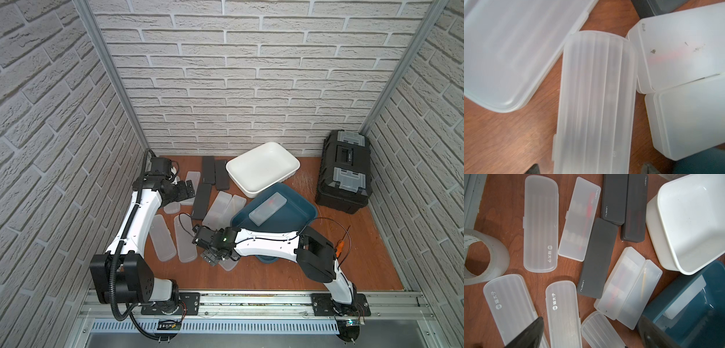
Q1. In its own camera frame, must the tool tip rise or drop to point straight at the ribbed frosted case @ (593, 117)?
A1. Up.

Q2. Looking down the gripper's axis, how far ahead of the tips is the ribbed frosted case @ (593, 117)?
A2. 29 millimeters.

